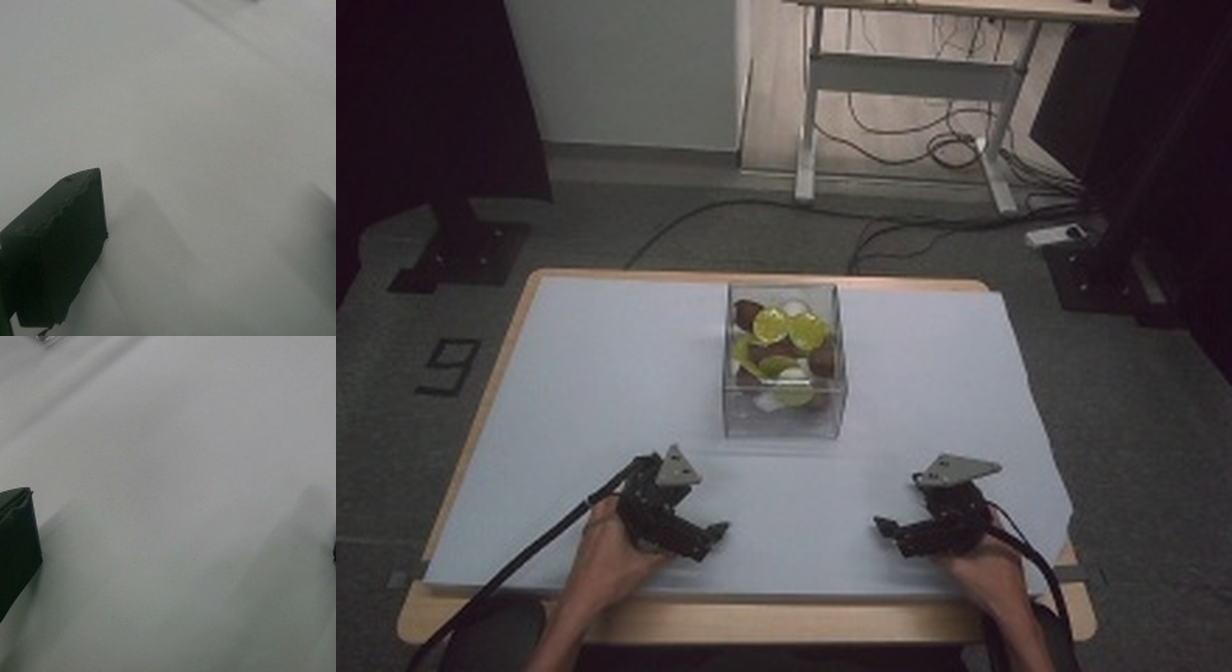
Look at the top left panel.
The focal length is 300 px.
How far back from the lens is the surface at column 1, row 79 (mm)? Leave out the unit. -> 143
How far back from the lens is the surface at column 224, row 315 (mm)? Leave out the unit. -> 87
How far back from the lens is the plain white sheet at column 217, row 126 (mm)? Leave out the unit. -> 120
